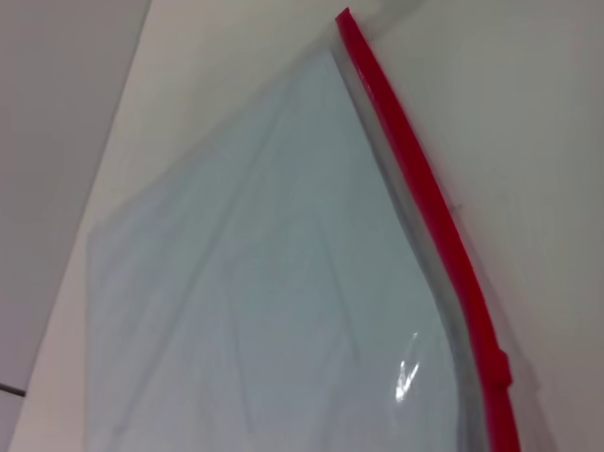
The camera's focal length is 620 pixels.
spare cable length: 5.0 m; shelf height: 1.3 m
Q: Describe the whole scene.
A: A see-through pouch with a pale, bluish-white look lies on an off-white surface, running out of the bottom of the view. A bright red strip with a small bump near its lower end runs along its right side. A grey area fills the left edge of the picture.
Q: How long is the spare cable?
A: 5.0 m
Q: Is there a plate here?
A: No, there is no plate in view.
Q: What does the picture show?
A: A clear plastic pouch with a red strip along one edge lies on a pale surface.
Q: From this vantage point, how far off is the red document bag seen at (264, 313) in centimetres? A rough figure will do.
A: 32 cm
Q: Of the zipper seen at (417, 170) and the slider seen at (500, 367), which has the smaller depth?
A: the slider
